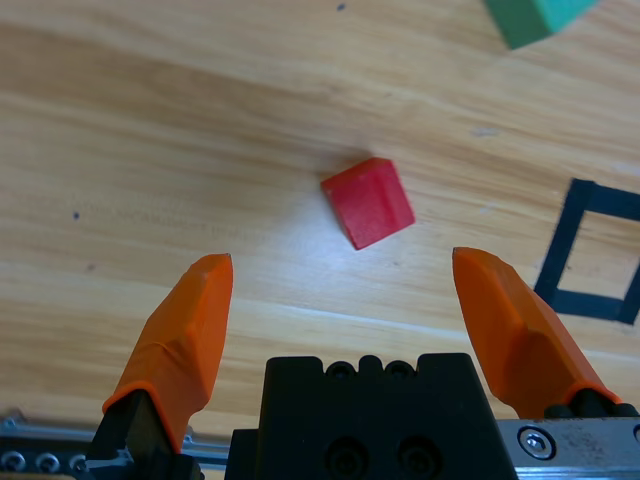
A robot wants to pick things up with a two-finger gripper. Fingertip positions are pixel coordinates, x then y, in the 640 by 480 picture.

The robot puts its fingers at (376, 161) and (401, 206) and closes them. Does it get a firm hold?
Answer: No

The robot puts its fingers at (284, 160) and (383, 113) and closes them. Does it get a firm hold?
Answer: No

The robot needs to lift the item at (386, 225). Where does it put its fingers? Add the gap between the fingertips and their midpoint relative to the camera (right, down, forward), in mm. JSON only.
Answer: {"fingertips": [[317, 220], [405, 177]], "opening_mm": 63, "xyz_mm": [27, -28, 254]}

